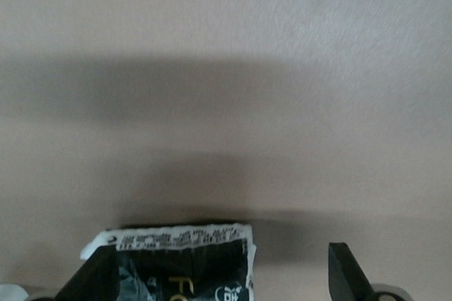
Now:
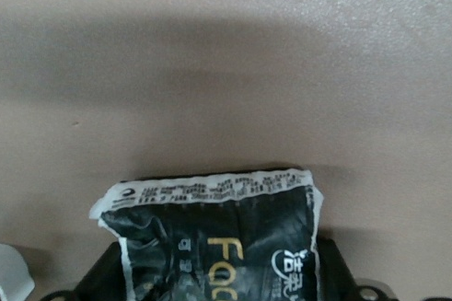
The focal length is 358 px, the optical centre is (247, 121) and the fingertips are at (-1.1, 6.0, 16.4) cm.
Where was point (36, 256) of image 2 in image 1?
[37, 293]
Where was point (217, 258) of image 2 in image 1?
[175, 292]
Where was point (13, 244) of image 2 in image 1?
[20, 283]
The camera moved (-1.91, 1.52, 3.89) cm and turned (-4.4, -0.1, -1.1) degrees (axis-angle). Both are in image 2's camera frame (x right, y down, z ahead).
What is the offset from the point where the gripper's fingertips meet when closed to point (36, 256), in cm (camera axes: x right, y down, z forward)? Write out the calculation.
Match in image 1: (37, 293)
Lens distortion: small
With the camera's turn undone = (37, 293) rotated by (4.4, 0.1, 1.1) degrees = (42, 256)
Disparity in x = 42 − 36 = 6 px, too small to triangulate
Depth by eye ≈ 15.3 cm
Right of the camera ≈ -9.1 cm
Down from the camera ≈ 5.9 cm
Offset = (right, down, depth) − fingertips = (-9.1, 5.9, 15.3) − (-1.1, 6.0, 16.4) = (-8.0, -0.1, -1.1) cm
Would the fingertips close on that exact spot? no
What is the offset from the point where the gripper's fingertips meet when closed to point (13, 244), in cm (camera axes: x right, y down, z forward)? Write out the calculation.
Match in image 1: (20, 283)
Lens distortion: small
With the camera's turn undone = (20, 283) rotated by (4.4, 0.1, 1.1) degrees = (25, 247)
Disparity in x = 25 − 13 = 12 px
Pixels from centre = 25 − 247 = -222 px
Depth = (focal length × move right − pixels from centre × move ahead) ÷ disparity = (358 × (-1.91) − (-222) × 3.89) ÷ 12 = (-683.78 − (-863.58)) ÷ 12 = 179.8 ÷ 12 = 15.0 cm
Right of the camera = (x − centre x) × depth ÷ focal length = (13 − 247) × 15.0 ÷ 358 = -9.8 cm
Down from the camera = (y − centre y) × depth ÷ focal length = (244 − 121) × 15.0 ÷ 358 = 5.2 cm
Offset = (right, down, depth) − fingertips = (-9.8, 5.2, 15.0) − (-1.1, 6.0, 16.4) = (-8.7, -0.8, -1.4) cm
Would the fingertips close on that exact spot? no
